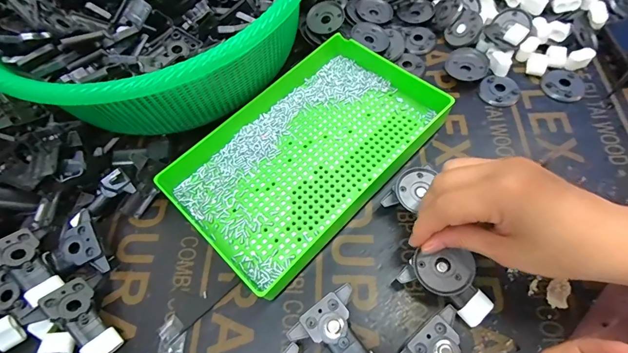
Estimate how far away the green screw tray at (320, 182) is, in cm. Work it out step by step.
Edges: (210, 245), (392, 62)
True size: about 24.6 cm
Apparent size = sqrt((392 - 210)^2 + (245 - 62)^2) = 258 px
Focal length: about 350 px
Depth = focal length * true size / apparent size = 350 * 24.6 / 258 = 33.4 cm
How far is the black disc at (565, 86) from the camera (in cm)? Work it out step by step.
Edges: (540, 86), (584, 86)
True size: about 4.6 cm
Apparent size = 584 - 540 = 44 px
Depth = focal length * true size / apparent size = 350 * 4.6 / 44 = 36.6 cm
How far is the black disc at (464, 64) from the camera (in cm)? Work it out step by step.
Edges: (444, 64), (489, 64)
True size: about 4.8 cm
Apparent size = 489 - 444 = 45 px
Depth = focal length * true size / apparent size = 350 * 4.8 / 45 = 37.3 cm
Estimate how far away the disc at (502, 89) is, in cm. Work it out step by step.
Edges: (478, 91), (520, 91)
True size: about 4.4 cm
Apparent size = 520 - 478 = 42 px
Depth = focal length * true size / apparent size = 350 * 4.4 / 42 = 36.7 cm
